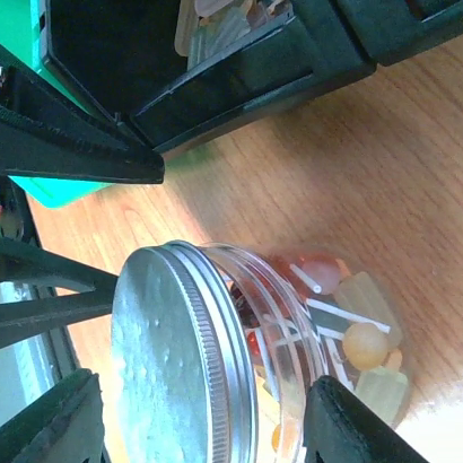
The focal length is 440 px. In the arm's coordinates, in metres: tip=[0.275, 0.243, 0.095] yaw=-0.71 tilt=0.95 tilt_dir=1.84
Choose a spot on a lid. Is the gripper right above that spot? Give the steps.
Lid: pixel (188, 402)
Spot straight below the gripper: (286, 376)
Error right in the picture ≈ -0.018 m
Error up in the picture ≈ -0.008 m
Picture right, in the arm's axes = (cos(yaw), sin(yaw)) = (cos(-0.71), sin(-0.71)) = (0.758, -0.652)
Picture up, in the arm's axes = (-sin(yaw), cos(yaw)) = (0.652, 0.758)
Move = error right * picture right + error up * picture up = -0.018 * (0.758, -0.652) + (-0.008) * (0.652, 0.758) = (-0.019, 0.006) m
Goal = tip + move = (0.275, 0.243) + (-0.019, 0.006) = (0.256, 0.249) m
Distance to move = sqrt((-0.019)^2 + 0.006^2) = 0.01992 m
Lined up (within 0.02 m)? 0.01992 < 0.02, so yes
